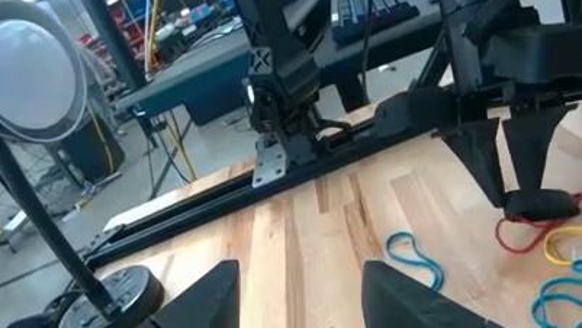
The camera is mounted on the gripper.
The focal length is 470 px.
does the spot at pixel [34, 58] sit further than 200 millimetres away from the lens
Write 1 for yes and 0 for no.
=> 1
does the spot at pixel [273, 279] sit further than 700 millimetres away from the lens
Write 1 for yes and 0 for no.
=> 0
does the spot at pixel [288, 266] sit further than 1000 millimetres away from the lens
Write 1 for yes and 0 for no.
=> 0
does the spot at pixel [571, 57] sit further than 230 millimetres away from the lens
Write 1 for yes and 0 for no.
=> 1
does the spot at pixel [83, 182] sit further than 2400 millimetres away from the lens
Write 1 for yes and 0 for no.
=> 1
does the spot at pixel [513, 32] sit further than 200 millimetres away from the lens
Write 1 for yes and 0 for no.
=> 1
